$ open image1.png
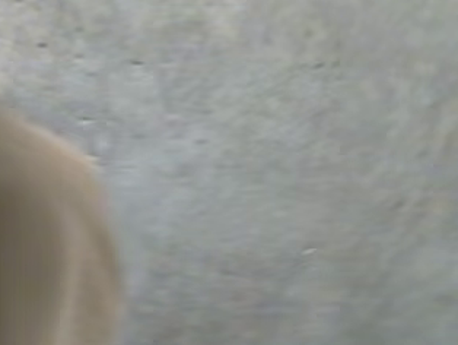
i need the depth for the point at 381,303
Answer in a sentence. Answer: The point at 381,303 has a depth from the camera of 0.833 m.
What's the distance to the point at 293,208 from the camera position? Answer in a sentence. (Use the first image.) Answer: The point at 293,208 lies at roughly 0.693 m from the camera.
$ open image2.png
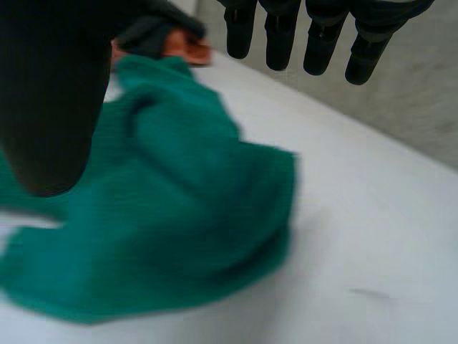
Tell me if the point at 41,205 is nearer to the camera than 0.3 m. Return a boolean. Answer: True
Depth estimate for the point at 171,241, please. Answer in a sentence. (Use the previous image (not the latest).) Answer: In camera coordinates, the point at 171,241 has a depth of 0.632 m.
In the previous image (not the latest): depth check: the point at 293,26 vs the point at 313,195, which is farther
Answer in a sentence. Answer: Comparing the point at 293,26 with the point at 313,195, the object at greater depth is the point at 313,195.
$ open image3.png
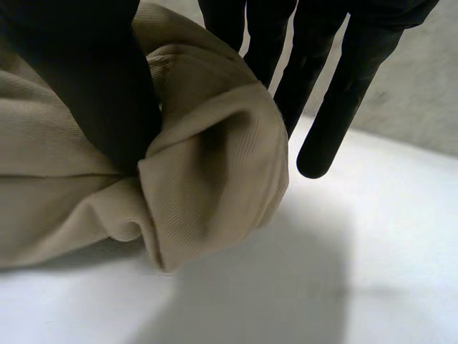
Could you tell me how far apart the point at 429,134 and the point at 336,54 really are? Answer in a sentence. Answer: The point at 336,54 lies at a distance from the point at 429,134 of about 0.234 m.
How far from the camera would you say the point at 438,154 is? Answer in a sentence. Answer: Seen from the camera, the point at 438,154 lies at a depth of 0.513 m.
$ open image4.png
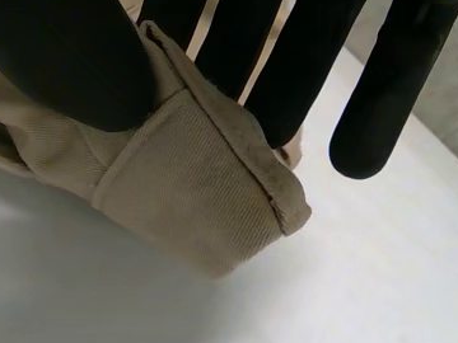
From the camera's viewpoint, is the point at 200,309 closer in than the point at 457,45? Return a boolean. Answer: True
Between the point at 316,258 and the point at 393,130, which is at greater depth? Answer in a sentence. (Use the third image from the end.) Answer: When the point at 316,258 and the point at 393,130 are compared by camera distance, the farther is the point at 393,130.
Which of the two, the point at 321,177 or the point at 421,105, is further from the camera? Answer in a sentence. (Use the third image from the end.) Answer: When the point at 321,177 and the point at 421,105 are compared by camera distance, the farther is the point at 421,105.
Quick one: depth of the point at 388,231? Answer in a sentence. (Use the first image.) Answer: The point at 388,231 sits 0.782 m from the camera.
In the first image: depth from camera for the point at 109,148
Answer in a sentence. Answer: The camera's distance to the point at 109,148 comes out to 0.554 m.
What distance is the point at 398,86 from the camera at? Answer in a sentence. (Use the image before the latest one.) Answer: In camera coordinates, the point at 398,86 has a depth of 0.527 m.
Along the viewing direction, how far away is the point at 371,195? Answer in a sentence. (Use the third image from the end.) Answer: The camera's distance to the point at 371,195 comes out to 0.378 m.
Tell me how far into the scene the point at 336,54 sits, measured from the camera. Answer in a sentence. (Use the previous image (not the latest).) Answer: The distance between the lens and the point at 336,54 is 0.560 m.
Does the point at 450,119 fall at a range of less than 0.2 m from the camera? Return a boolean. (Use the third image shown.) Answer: False
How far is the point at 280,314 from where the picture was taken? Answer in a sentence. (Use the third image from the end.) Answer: The point at 280,314 is at a depth of 0.200 m.
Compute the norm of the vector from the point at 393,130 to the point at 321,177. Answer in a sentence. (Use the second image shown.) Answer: Taking depth into account, the point at 393,130 and the point at 321,177 are 0.381 m apart.
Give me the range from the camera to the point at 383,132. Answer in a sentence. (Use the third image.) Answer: Seen from the camera, the point at 383,132 lies at a depth of 0.557 m.
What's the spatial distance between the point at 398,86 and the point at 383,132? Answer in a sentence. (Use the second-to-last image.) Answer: The real-world distance between the point at 398,86 and the point at 383,132 is approximately 0.088 m.
